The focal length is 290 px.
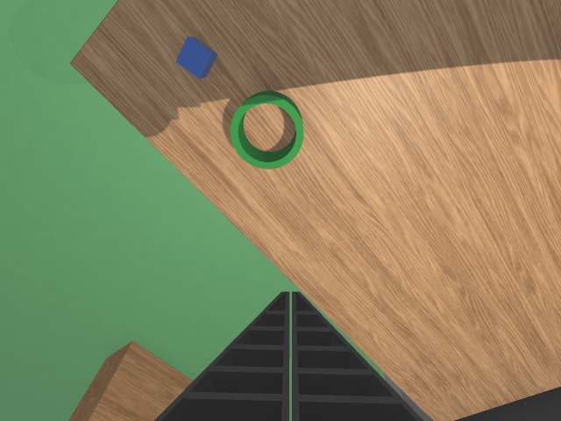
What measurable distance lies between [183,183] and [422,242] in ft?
3.640

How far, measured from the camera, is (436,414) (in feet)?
2.486

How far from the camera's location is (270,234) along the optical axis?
50.7 cm

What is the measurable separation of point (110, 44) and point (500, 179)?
590mm

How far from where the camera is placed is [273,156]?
41.5 cm

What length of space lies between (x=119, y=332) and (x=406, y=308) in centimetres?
191.1

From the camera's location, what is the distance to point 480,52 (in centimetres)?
36.6

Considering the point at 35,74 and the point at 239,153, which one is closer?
the point at 239,153

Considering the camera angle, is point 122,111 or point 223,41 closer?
point 223,41

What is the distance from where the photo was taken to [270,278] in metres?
1.603

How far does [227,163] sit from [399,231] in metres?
0.310

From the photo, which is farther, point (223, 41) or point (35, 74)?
point (35, 74)

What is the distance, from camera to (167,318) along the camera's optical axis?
178.3 cm

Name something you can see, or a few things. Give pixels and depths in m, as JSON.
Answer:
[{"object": "cube", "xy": [196, 57], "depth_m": 0.350}]

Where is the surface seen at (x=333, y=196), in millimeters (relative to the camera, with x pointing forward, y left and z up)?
(468, -86, 23)

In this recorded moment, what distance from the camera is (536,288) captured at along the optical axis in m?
0.547

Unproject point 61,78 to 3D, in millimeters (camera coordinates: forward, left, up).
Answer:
(1146, 869, 524)

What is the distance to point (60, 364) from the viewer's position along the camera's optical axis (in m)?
2.040
